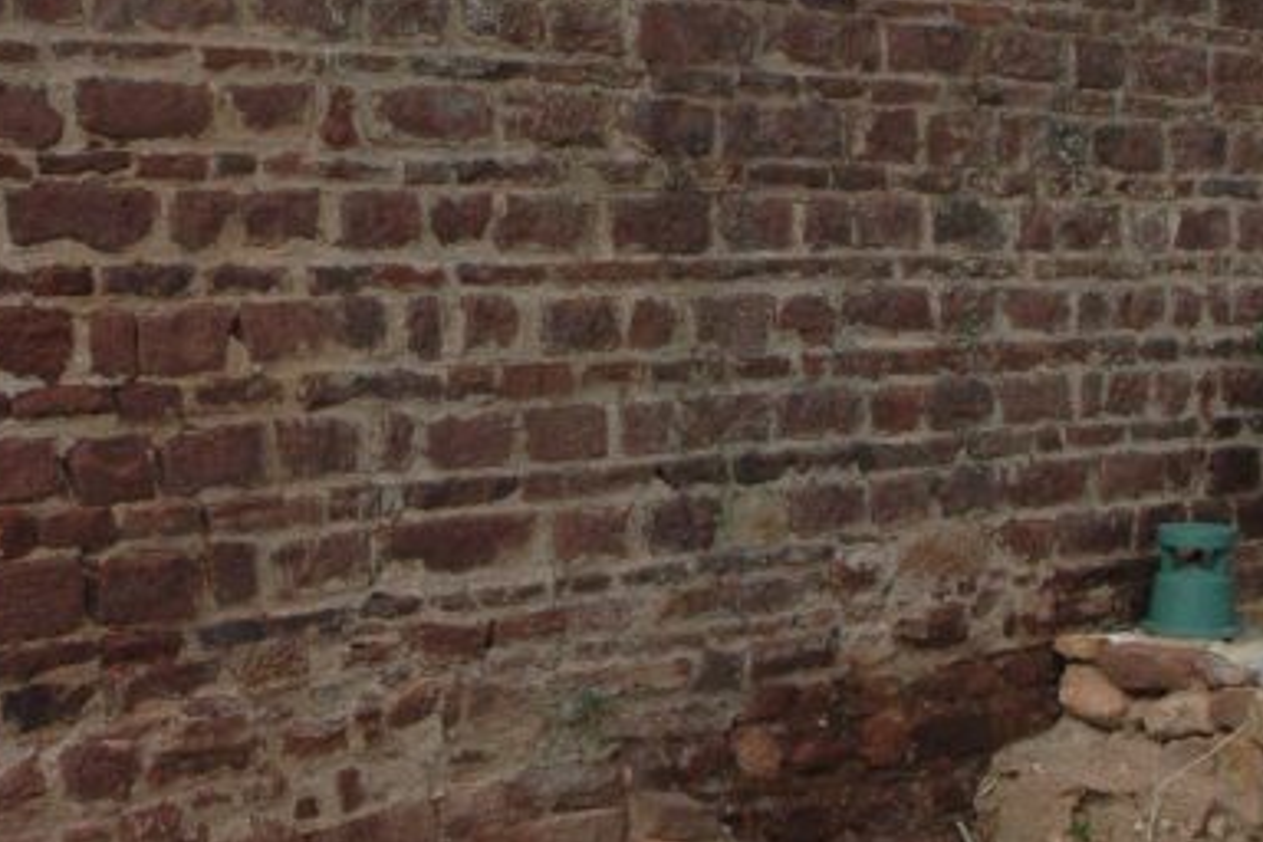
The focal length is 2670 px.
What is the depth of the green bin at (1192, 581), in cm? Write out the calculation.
Edges: (1191, 520), (1191, 641)
Actual size ≈ 35.9 cm
Size in the image = 641 − 520 = 121 px
Depth = focal length × actual size ÷ size in the image = 2670 × 35.9 ÷ 121 = 792.2 cm
